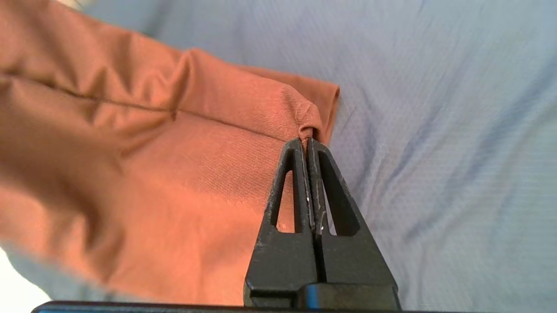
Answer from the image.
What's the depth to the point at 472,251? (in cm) The estimated depth of the point at 472,251 from the camera is 28.0 cm.
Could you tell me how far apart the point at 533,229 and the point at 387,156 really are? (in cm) The actual distance between the point at 533,229 and the point at 387,156 is close to 15.7 cm.
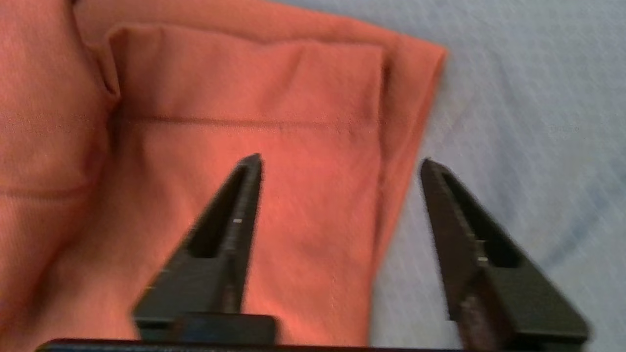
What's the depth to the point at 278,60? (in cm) The estimated depth of the point at 278,60 from the camera is 16.9 cm.
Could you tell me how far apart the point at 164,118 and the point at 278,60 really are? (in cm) The actual distance between the point at 164,118 and the point at 278,60 is close to 7.6 cm.
